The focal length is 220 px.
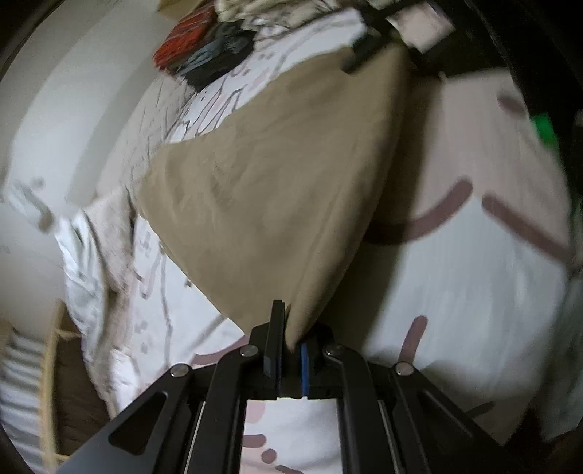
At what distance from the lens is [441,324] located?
81 mm

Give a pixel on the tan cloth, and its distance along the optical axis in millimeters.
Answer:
(269,182), 175 millimeters

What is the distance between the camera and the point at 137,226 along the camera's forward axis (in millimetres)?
605

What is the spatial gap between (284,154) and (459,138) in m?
0.133

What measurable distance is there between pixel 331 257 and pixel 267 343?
0.047 meters

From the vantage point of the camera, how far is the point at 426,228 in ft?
0.315

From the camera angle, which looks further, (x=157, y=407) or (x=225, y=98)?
(x=225, y=98)

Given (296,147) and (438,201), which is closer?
(438,201)

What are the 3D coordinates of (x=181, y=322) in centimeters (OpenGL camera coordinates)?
(-13.0, -8.9, -23.7)

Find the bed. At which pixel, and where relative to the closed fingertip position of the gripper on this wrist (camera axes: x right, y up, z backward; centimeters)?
[473, 291], offset (8.3, 1.5, 5.6)

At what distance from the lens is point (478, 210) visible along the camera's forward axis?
79 mm

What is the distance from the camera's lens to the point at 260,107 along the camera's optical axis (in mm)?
207

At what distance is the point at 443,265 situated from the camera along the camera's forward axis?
0.285 feet

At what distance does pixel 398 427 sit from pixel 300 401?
0.274 feet

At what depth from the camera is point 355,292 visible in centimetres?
11.3

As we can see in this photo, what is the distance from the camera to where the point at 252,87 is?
0.289 meters

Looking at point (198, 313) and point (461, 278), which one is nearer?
point (461, 278)

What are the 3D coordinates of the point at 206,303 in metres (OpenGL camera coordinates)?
(-0.083, -0.054, -0.207)

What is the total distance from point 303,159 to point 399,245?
0.315ft
